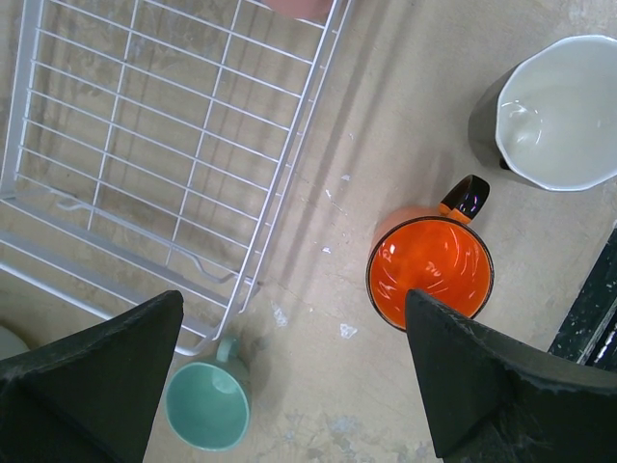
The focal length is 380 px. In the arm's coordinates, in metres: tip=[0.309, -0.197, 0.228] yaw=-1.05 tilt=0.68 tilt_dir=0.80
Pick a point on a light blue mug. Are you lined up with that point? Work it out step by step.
Light blue mug: at (206, 397)
Spot straight below the gripper: (351, 221)
Gap right in the picture ~ -0.147 m
Gap up in the picture ~ -0.194 m
Picture right, in the arm's axes = (cos(yaw), sin(yaw)) = (cos(-1.05), sin(-1.05)) = (0.498, -0.867)
Picture up, in the arm's axes = (-sin(yaw), cos(yaw)) = (0.867, 0.498)
Move = gap right * picture right + gap up * picture up = -0.147 * (0.498, -0.867) + (-0.194) * (0.867, 0.498) = (-0.241, 0.031) m
Target = tip + move = (0.309, -0.197) + (-0.241, 0.031) = (0.068, -0.166) m
Length of the move = sqrt((-0.241)**2 + 0.031**2) = 0.243 m
Lined up (within 0.02 m)? 0.243 >= 0.02, so no
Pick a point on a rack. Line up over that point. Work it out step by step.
Rack: at (161, 115)
Spot straight below the gripper: (351, 221)
Gap right in the picture ~ -0.187 m
Gap up in the picture ~ 0.099 m
Picture right, in the arm's axes = (cos(yaw), sin(yaw)) = (cos(-1.05), sin(-1.05)) = (0.498, -0.867)
Picture up, in the arm's axes = (-sin(yaw), cos(yaw)) = (0.867, 0.498)
Move = gap right * picture right + gap up * picture up = -0.187 * (0.498, -0.867) + 0.099 * (0.867, 0.498) = (-0.007, 0.211) m
Target = tip + move = (0.309, -0.197) + (-0.007, 0.211) = (0.302, 0.014) m
Length of the move = sqrt((-0.007)**2 + 0.211**2) = 0.211 m
Lined up before the move (within 0.02 m)? 0.211 >= 0.02, so no
